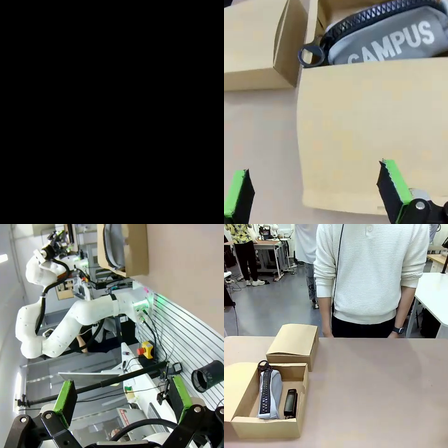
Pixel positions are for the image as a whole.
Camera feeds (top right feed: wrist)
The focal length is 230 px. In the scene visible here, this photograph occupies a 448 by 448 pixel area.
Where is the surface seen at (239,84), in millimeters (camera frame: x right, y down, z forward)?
(-194, -56, 422)

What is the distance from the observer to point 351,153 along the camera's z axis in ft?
0.94

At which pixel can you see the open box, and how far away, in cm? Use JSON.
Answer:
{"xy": [383, 141], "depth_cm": 27.6}

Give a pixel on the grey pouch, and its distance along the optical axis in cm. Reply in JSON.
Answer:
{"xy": [396, 32], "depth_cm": 32.8}

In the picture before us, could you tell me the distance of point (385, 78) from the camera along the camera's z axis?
0.965 ft

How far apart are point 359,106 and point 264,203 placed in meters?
0.24

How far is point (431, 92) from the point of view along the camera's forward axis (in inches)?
10.69

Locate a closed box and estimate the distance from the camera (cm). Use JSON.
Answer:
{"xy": [238, 39], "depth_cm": 38.1}

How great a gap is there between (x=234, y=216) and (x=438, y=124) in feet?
0.80

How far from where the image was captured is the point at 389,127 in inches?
10.90

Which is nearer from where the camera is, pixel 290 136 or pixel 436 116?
pixel 436 116

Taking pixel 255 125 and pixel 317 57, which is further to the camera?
pixel 255 125

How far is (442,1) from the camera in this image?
0.972 feet

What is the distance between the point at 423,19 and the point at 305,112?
0.748 feet

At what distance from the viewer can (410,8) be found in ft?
0.95

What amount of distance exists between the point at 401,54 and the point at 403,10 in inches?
2.90

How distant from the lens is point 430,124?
26.2cm

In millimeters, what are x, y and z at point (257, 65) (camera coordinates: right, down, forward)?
(-129, -78, 352)

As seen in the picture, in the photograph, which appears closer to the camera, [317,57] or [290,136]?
[317,57]

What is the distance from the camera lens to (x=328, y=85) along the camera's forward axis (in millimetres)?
312
